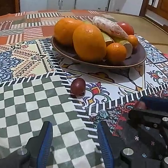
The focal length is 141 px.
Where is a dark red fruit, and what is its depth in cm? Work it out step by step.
Location: (78, 85)
Edge pixels: (77, 77), (77, 97)
Apparent span = 97 - 77 = 20 px
Real span: about 2.7 cm
Depth = focal length * real span / apparent span = 141 * 2.7 / 20 = 19.0 cm
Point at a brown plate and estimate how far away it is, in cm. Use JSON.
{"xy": [139, 55], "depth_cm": 25.7}
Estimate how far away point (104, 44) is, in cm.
20.3
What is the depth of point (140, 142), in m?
0.144
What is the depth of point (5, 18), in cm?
97.4
